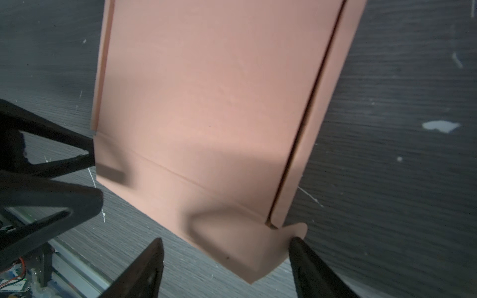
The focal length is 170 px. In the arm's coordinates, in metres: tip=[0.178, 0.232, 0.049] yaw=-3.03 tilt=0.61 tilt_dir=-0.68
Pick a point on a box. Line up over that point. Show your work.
Box: at (217, 76)
Spot straight below the gripper: (225, 245)
Offset right in the picture ≈ -0.003 m
Offset up in the picture ≈ 0.088 m
Picture right, in the arm's axes = (cos(yaw), sin(yaw)) = (cos(-3.03), sin(-3.03)) = (-0.994, -0.111)
Picture up, in the arm's axes = (-sin(yaw), cos(yaw)) = (0.111, -0.994)
Move = offset right × picture right + offset up × picture up = -0.003 × (-0.994, -0.111) + 0.088 × (0.111, -0.994) = (0.013, -0.087) m
Goal = tip + move = (0.178, 0.232) + (0.013, -0.087) = (0.191, 0.145) m
Length of the move = √(0.013² + (-0.087)²) = 0.088 m
Lined up to begin with (within 0.02 m)? 0.088 ≥ 0.02, so no
